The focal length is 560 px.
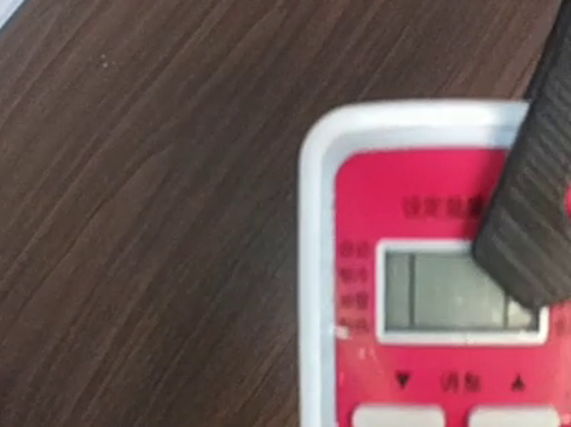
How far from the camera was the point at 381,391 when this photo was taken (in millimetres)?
85

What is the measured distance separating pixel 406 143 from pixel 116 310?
262 millimetres

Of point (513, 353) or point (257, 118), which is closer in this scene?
point (513, 353)

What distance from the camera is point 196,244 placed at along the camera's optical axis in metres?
0.311

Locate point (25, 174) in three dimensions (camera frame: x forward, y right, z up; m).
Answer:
(0.366, -0.184, 0.027)

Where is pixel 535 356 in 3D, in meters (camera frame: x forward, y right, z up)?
(0.078, 0.038, -0.022)

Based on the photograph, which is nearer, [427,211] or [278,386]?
[427,211]

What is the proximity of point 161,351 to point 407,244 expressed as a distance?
9.35 inches

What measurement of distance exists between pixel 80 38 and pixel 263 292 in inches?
10.02

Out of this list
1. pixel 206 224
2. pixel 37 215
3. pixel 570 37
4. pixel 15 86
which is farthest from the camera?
pixel 15 86

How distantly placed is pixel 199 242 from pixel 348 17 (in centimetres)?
16.9

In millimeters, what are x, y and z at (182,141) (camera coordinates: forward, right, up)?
(338, -63, 44)

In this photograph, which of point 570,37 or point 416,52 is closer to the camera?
point 570,37

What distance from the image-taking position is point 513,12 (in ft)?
1.025

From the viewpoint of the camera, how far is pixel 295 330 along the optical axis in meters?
0.279

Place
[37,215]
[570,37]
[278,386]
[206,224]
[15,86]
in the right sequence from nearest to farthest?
[570,37] < [278,386] < [206,224] < [37,215] < [15,86]

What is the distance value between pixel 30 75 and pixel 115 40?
0.257ft

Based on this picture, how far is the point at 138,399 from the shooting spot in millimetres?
287

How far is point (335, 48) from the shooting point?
0.334 meters

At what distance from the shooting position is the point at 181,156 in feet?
1.096

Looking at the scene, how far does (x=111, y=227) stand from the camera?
0.330m

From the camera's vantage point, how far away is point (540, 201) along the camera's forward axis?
74mm

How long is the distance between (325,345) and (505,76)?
10.32 inches
